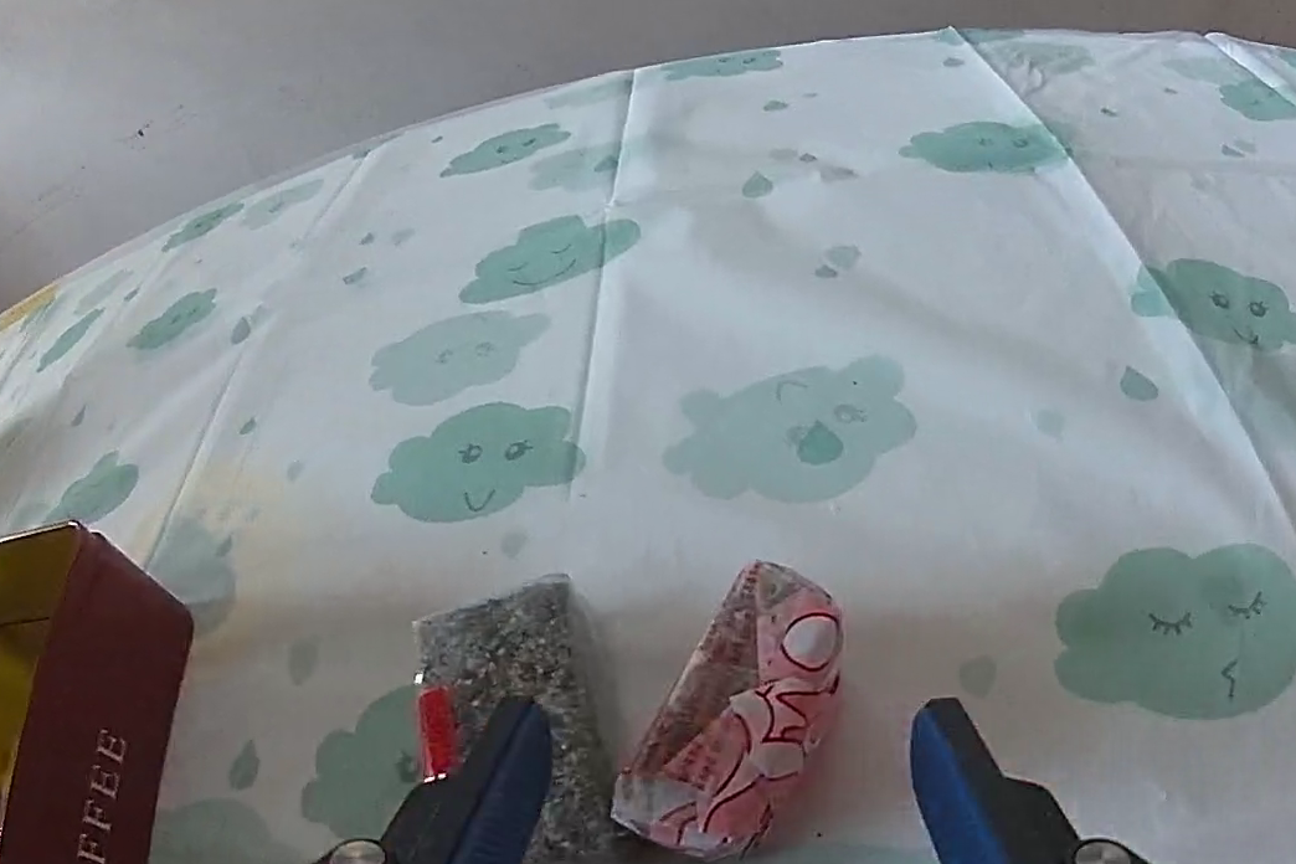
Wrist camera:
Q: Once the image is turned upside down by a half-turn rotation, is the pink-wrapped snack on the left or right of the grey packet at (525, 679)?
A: left
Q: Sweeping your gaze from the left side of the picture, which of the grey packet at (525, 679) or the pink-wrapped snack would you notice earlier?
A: the grey packet
